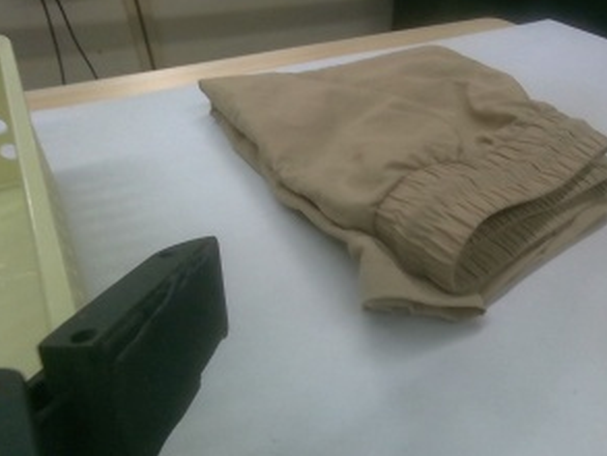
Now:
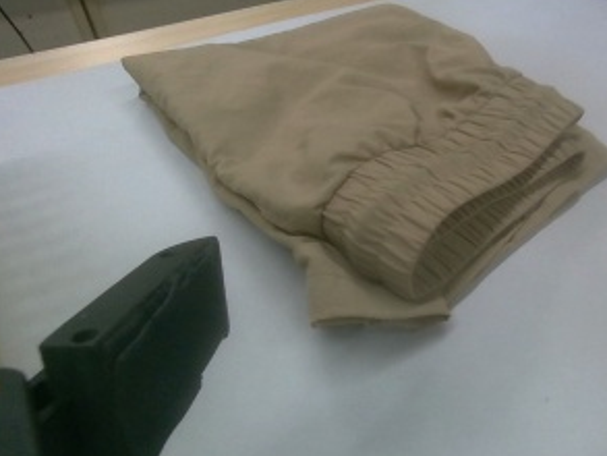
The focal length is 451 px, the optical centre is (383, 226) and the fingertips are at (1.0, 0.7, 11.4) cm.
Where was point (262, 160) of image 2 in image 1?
[322, 167]
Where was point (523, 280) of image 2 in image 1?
[553, 288]
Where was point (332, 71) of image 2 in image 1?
[382, 98]
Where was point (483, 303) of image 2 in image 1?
[515, 304]
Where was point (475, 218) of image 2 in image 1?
[510, 229]
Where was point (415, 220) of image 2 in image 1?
[459, 218]
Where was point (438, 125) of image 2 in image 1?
[478, 148]
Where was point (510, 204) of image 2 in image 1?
[543, 220]
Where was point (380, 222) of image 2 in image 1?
[428, 219]
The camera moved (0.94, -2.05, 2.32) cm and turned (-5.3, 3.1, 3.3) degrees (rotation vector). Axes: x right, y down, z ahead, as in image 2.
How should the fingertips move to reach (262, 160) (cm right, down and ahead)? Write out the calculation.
In image 1: (322, 167)
Lens distortion: small
With the camera's turn undone = (322, 167) rotated by (5.3, -3.1, -3.3) degrees = (291, 128)
Disparity in y = 128 - 160 = -32 px
Pixels from centre = 128 - 226 = -98 px
Depth = (focal length × move down - pixels from centre × move ahead) / disparity = (451 × (-2.05) - (-98) × 2.32) / (-32) = (-924.55 - (-227.36)) / (-32) = -697.19 / (-32) = 21.8 cm
Right of the camera = (x - centre x) × depth / focal length = (262 - 383) × 21.8 / 451 = -5.8 cm
Down from the camera = (y - centre y) × depth / focal length = (160 - 226) × 21.8 / 451 = -3.2 cm
From the fingertips = (right, down, depth) - fingertips = (-5.8, -3.2, 21.8) - (1.0, 0.7, 11.4) = (-6.8, -3.9, 10.4) cm
Would closing now pinch that exact spot? no
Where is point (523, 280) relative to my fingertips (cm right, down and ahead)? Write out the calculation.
In image 1: (553, 288)
Lens distortion: small
With the camera's turn undone = (553, 288) rotated by (5.3, -3.1, -3.3) degrees = (527, 236)
Disparity in y = 236 - 280 = -44 px
Pixels from centre = 236 - 226 = 10 px
Depth = (focal length × move down - pixels from centre × move ahead) / disparity = (451 × (-2.05) - 10 × 2.32) / (-44) = (-924.55 - 23.2) / (-44) = -947.75 / (-44) = 21.5 cm
Right of the camera = (x - centre x) × depth / focal length = (523 - 383) × 21.5 / 451 = 6.7 cm
Down from the camera = (y - centre y) × depth / focal length = (280 - 226) × 21.5 / 451 = 2.6 cm
From the fingertips = (right, down, depth) - fingertips = (6.7, 2.6, 21.5) - (1.0, 0.7, 11.4) = (5.7, 1.9, 10.1) cm
Would closing now pinch that exact spot? no
